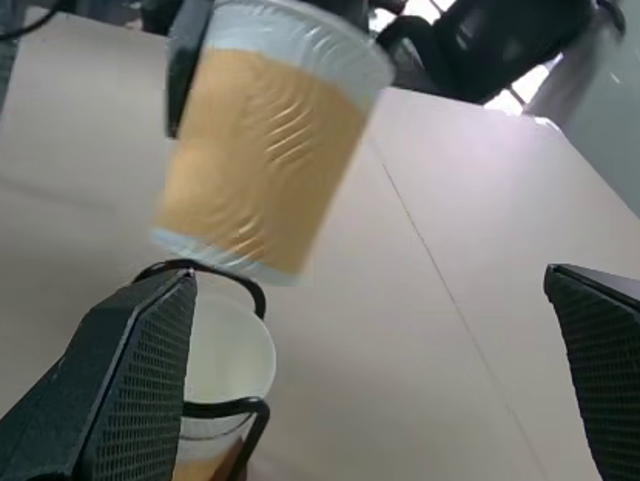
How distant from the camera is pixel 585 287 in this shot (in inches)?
3.74

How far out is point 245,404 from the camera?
24.8 centimetres

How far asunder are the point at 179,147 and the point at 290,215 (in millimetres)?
46

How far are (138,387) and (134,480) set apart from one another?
1.1cm

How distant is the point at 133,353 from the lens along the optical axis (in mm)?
74

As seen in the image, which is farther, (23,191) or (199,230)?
(23,191)

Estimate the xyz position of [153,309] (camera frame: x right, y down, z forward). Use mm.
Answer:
(-23, 10, 85)

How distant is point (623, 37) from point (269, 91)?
46.03 inches

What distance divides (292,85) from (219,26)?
34 millimetres

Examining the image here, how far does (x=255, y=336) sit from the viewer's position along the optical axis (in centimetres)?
28.9

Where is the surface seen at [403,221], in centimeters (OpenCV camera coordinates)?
(8.3, -2.0, 61.2)

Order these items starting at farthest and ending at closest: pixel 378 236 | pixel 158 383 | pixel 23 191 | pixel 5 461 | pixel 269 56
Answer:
pixel 378 236 > pixel 23 191 > pixel 269 56 > pixel 158 383 > pixel 5 461

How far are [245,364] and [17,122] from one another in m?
0.349

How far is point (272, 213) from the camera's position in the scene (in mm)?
202

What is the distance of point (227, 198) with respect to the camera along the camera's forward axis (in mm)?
200

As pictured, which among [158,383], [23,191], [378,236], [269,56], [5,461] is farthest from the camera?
[378,236]

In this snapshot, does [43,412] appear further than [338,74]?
No

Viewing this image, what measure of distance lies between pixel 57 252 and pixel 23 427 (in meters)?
0.388

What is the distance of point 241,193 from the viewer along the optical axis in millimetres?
199

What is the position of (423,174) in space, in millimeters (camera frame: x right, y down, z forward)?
(118, -75, 698)

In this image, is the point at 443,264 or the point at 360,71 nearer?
the point at 360,71

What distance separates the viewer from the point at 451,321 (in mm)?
525

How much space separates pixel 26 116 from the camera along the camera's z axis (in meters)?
0.511
